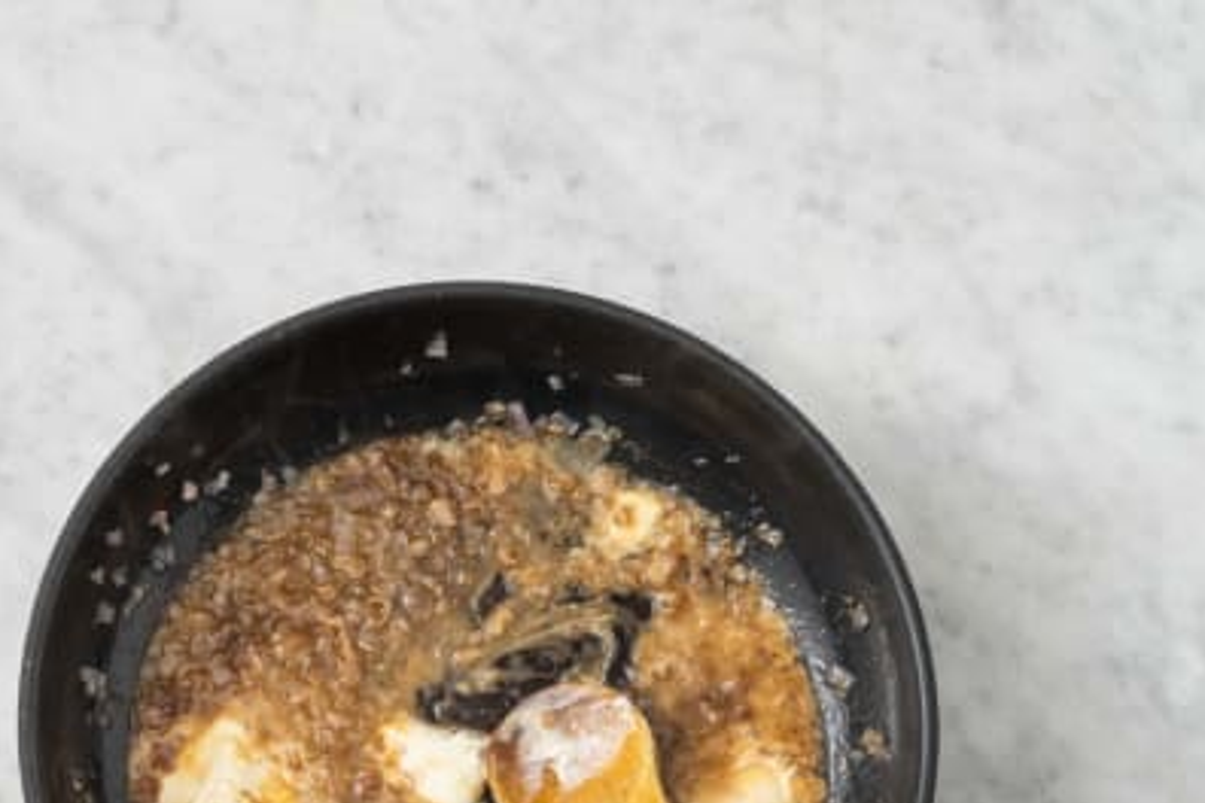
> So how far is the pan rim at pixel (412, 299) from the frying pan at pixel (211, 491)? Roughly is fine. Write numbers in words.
Ninety-four millimetres.
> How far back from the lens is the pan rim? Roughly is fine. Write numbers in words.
Nine hundred seventy-three millimetres.
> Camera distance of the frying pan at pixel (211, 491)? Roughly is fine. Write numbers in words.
One thousand ten millimetres.
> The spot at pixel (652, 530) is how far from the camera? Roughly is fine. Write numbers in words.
One thousand twenty-three millimetres.
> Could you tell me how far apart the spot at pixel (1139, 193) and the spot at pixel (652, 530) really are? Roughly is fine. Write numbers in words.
Two hundred thirteen millimetres.
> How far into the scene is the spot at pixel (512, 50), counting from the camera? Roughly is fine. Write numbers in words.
One thousand sixty-five millimetres.
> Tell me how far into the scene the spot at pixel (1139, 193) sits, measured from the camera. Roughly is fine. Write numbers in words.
One thousand seventy millimetres.
